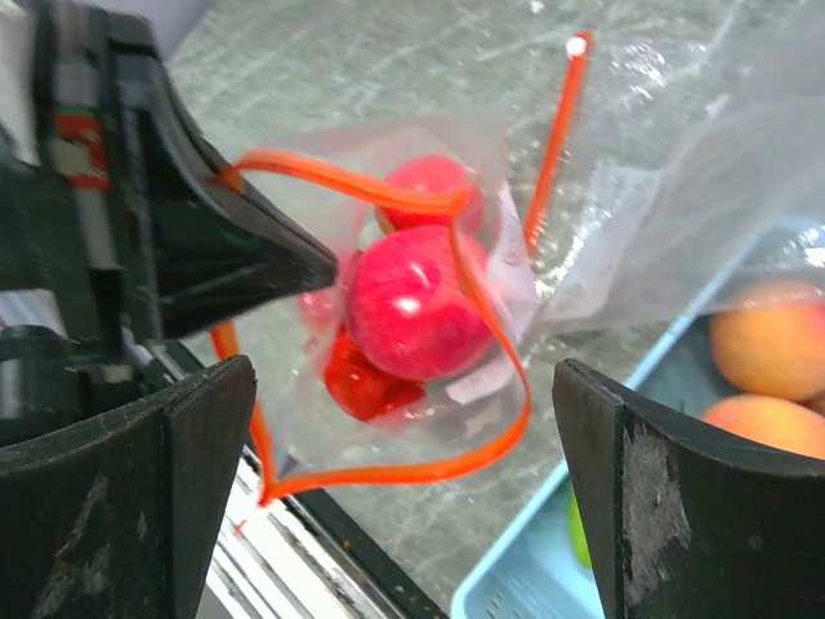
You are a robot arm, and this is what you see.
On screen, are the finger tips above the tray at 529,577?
Yes
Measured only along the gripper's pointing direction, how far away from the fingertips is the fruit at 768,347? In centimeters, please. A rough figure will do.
Roughly 8 cm
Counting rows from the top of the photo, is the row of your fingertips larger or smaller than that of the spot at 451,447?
Smaller
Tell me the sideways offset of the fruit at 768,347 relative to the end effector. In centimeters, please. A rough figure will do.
Right 20 cm
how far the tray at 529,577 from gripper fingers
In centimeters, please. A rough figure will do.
Roughly 26 cm
